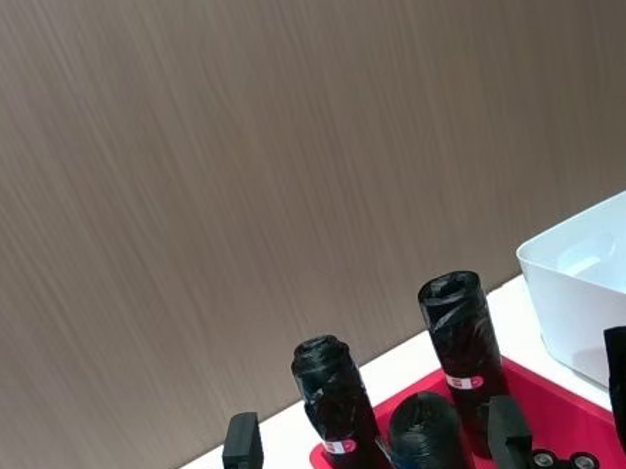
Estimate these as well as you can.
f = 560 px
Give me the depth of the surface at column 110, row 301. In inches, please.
20.7 in
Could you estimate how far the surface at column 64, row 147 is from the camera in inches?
19.4 in
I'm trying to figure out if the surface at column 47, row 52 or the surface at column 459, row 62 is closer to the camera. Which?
the surface at column 47, row 52
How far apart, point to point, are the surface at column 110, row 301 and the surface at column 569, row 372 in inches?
17.0 in
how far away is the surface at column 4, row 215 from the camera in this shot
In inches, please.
19.1 in
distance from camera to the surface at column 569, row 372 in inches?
20.0 in
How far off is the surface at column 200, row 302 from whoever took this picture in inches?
22.0 in
